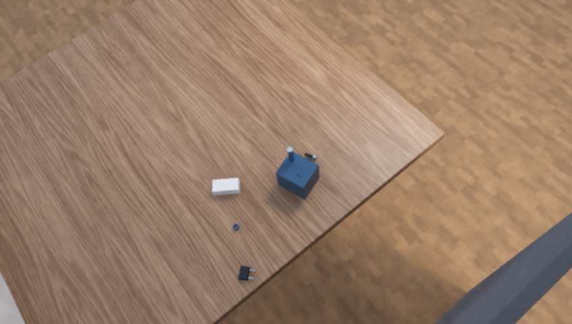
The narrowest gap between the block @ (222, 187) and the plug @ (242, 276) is 0.202 m.
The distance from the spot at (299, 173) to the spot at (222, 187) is 0.220 m.
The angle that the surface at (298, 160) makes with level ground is 0 degrees.
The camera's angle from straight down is 28 degrees.
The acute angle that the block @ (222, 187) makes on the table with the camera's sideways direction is 3 degrees.
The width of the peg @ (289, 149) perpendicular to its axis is 0.015 m.
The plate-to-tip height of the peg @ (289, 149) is 0.055 m.
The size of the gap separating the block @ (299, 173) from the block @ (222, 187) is 0.107 m.
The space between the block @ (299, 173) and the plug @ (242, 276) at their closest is 0.226 m.
